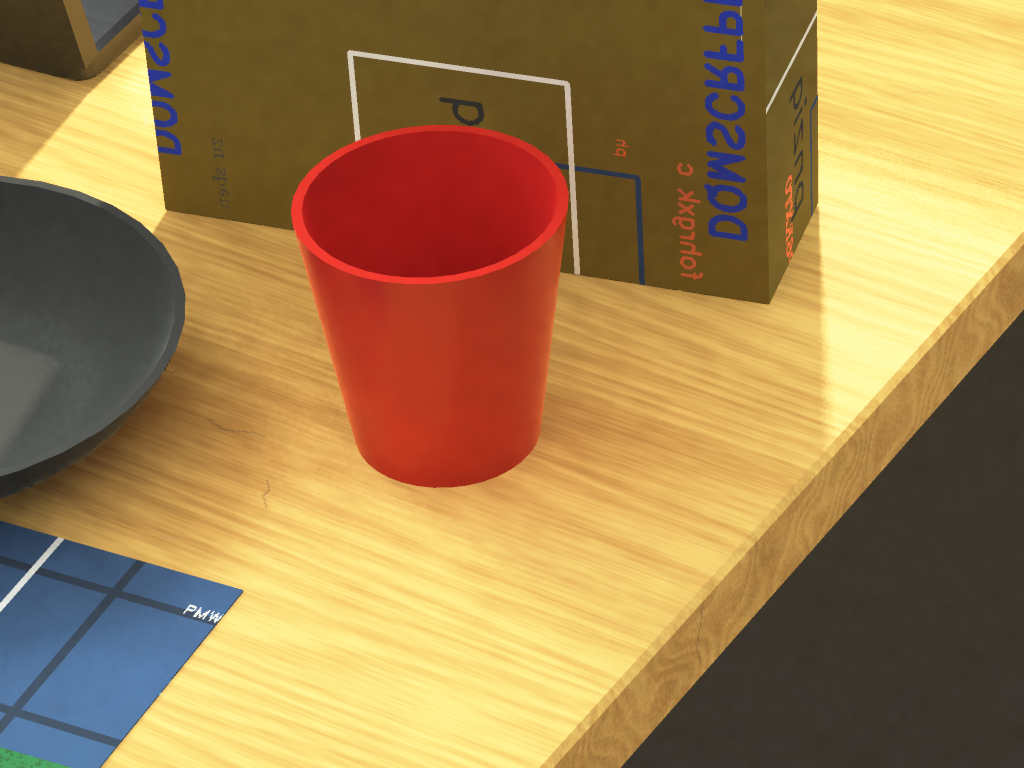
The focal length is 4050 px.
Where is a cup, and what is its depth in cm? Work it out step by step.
Position in the image: (442, 339)
Edge pixels: (396, 480), (439, 125)
Size in the image = sqrt((439 - 396)^2 + (480 - 125)^2) = 358 px
True size: about 10.1 cm
Distance from the camera = focal length * true size / size in the image = 4050 * 10.1 / 358 = 114.3 cm
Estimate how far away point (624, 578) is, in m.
1.109
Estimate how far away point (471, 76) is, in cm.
119.1
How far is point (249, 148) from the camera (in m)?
1.235
